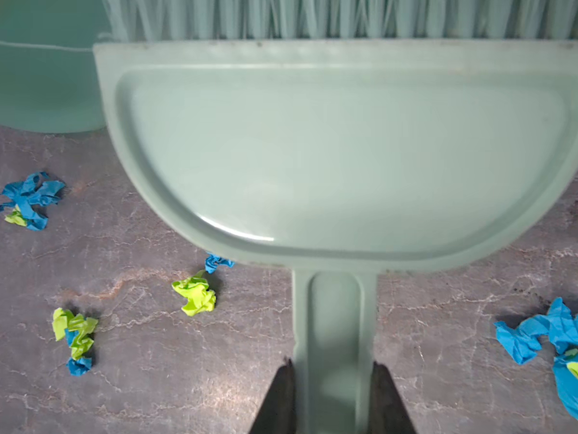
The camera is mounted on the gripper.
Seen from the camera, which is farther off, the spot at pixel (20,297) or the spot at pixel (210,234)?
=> spot at pixel (20,297)
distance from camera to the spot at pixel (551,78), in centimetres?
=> 6.4
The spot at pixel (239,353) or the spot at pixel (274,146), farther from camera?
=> spot at pixel (239,353)
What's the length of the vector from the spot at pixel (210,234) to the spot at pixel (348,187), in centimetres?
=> 3.8
